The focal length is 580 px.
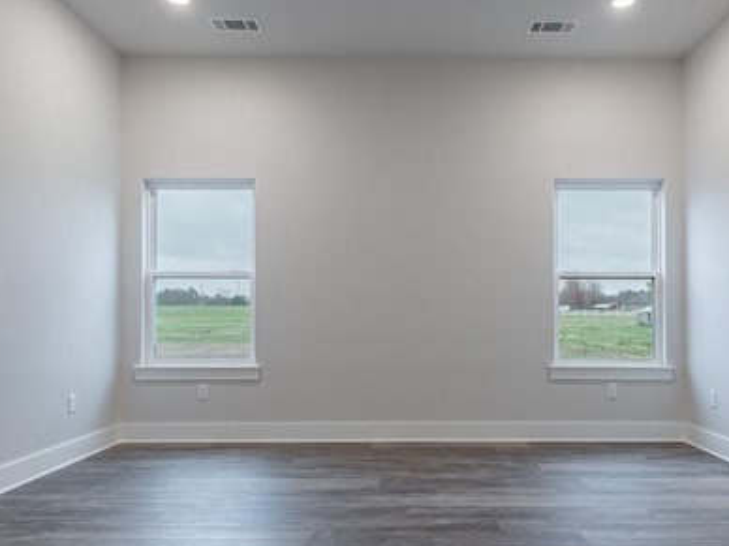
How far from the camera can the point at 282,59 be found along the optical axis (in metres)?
4.68

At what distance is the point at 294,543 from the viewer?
7.82ft

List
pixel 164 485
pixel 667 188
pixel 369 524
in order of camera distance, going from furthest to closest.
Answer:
pixel 667 188
pixel 164 485
pixel 369 524

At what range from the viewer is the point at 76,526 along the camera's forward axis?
2.72 m

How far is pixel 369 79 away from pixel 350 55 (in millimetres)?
224

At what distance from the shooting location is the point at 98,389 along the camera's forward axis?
4.35 meters

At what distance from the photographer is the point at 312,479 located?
3.37m

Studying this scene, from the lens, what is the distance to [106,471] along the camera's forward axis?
3.70m

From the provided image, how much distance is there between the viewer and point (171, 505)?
2.95 metres

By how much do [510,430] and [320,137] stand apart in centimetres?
271

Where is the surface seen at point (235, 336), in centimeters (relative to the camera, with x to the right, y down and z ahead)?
(-100, 51, 468)

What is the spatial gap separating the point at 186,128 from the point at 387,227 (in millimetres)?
1738

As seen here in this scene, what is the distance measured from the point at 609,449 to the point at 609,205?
1.91m

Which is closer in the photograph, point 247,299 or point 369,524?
point 369,524

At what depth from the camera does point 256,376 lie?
14.9 ft

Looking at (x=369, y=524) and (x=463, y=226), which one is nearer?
(x=369, y=524)

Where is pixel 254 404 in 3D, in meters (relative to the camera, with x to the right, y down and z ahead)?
(-0.83, 1.02, 4.53)

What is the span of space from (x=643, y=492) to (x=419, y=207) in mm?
2558

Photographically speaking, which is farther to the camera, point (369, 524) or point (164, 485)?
point (164, 485)

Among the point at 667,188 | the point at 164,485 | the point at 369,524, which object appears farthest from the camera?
the point at 667,188

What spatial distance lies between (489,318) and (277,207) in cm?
186

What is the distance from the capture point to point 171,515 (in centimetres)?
281

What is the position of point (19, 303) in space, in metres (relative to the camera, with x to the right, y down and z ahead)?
(-1.95, 0.18, 3.52)
